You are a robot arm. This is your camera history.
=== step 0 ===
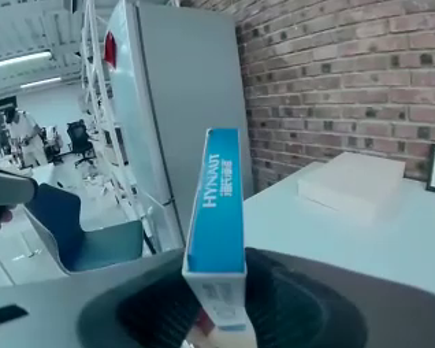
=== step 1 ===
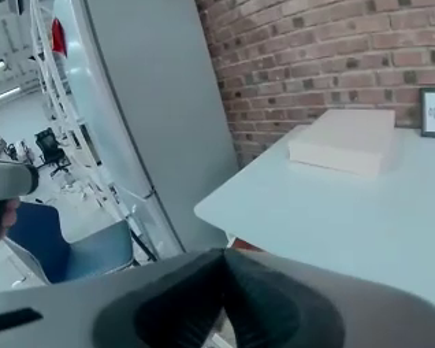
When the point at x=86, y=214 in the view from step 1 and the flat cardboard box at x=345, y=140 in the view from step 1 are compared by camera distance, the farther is the point at x=86, y=214 in the view from step 1.
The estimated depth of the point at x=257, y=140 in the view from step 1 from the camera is 102.0 cm.
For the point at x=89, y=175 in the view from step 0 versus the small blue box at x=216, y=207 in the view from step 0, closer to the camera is the small blue box at x=216, y=207 in the view from step 0.
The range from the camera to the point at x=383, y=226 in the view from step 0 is 41.5 cm.
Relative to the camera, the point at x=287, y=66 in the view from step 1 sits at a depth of 71.0 cm.
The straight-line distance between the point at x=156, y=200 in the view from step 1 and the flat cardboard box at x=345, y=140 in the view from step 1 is 68.2 cm.
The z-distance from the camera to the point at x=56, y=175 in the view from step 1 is 379.8 cm.
